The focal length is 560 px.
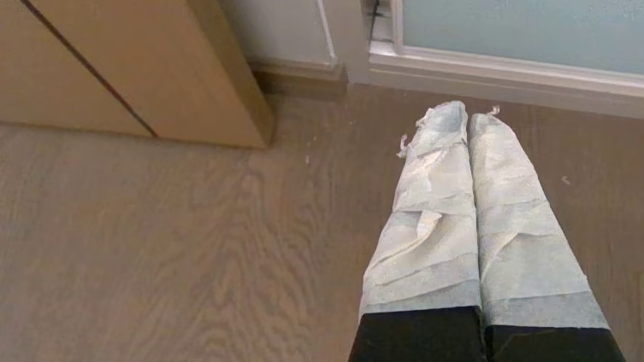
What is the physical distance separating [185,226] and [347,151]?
0.795 ft

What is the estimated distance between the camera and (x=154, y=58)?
1.971 ft

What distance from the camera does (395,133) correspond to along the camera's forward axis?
79.5 centimetres

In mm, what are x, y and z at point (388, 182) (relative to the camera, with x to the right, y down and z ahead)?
(95, 1, 770)

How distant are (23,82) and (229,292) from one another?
0.35 m

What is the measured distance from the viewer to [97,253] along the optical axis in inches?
31.40

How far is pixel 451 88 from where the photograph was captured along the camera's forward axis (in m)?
0.79

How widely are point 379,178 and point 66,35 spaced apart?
0.41 metres

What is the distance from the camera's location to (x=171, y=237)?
78.9 cm

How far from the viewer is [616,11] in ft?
1.93

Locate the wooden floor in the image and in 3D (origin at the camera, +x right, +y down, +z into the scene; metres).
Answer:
[75,277], at (-0.316, 0.125, 0.791)

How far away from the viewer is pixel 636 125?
29.59 inches

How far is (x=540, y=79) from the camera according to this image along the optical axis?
2.418 feet

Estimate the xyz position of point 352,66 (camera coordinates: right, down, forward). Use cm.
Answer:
(4.6, -16.6, 79.4)

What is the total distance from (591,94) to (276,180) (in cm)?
46.2
